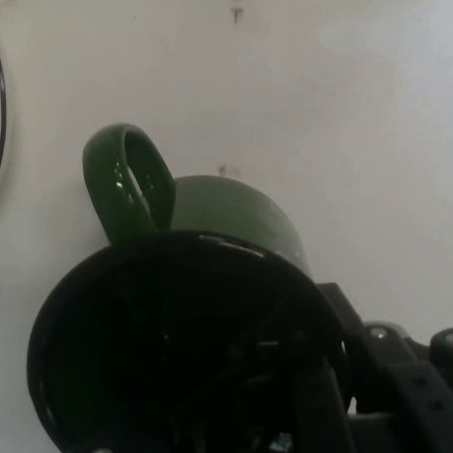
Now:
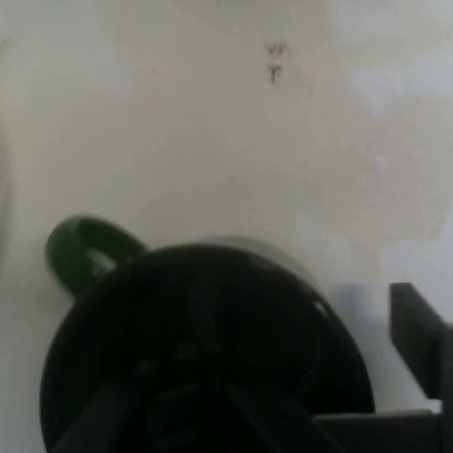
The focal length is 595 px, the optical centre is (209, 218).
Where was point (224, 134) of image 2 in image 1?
[195, 70]
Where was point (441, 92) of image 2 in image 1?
[376, 27]
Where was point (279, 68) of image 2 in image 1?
[241, 10]
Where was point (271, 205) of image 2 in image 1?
[237, 130]
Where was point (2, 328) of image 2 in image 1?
[13, 242]
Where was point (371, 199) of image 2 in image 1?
[320, 122]
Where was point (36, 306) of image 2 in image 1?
[40, 223]
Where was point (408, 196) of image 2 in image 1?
[351, 118]
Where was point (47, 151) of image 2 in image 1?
[47, 89]
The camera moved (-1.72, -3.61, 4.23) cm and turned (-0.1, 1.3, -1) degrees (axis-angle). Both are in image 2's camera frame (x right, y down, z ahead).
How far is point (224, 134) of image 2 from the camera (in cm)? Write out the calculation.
Match in image 1: (195, 70)
Lens distortion: small
Without the rotation = (195, 70) rotated by (0.1, -1.3, 1) degrees = (184, 68)
Shift in y = 68 - 134 = -66 px
Pixels from centre = 68 - 218 = -150 px
Depth = (focal length × move down - pixels from centre × move ahead) / shift = (595 × (-3.61) - (-150) × 4.23) / (-66) = (-2147.95 - (-634.5)) / (-66) = -1513.45 / (-66) = 22.9 cm
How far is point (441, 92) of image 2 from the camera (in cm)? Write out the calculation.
Match in image 1: (376, 27)
Lens distortion: small
Without the rotation = (376, 27) rotated by (0.1, -1.3, 1) degrees = (365, 30)
Shift in x = 365 - 441 = -76 px
Pixels from centre = 365 - 209 = 156 px
Depth = (focal length × move right - pixels from centre × move ahead) / shift = (595 × (-1.72) - 156 × 4.23) / (-76) = (-1023.4 - 659.88) / (-76) = -1683.28 / (-76) = 22.1 cm
